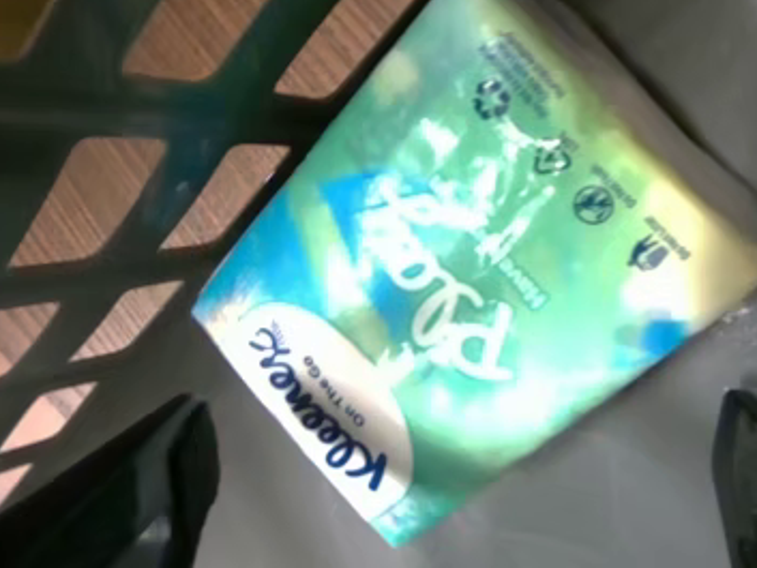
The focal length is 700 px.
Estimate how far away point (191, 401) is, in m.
0.089
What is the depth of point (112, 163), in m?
0.088
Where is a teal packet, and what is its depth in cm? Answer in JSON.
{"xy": [505, 238], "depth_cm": 8.6}
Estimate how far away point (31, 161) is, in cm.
8.0
